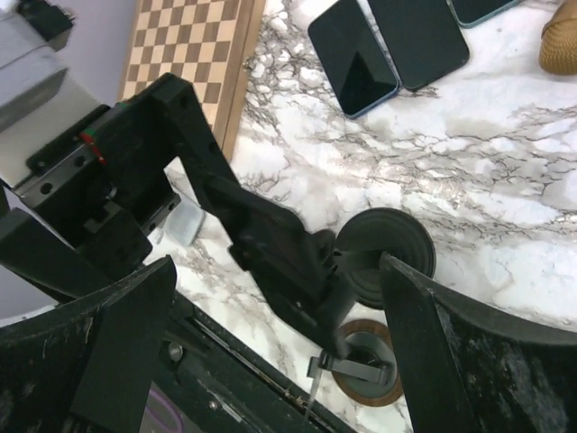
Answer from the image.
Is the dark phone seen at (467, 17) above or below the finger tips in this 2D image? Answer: above
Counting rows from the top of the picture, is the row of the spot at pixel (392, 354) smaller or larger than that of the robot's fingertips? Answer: larger
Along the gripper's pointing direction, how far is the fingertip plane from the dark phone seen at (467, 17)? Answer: roughly 307 millimetres
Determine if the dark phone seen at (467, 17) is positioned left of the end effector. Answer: no
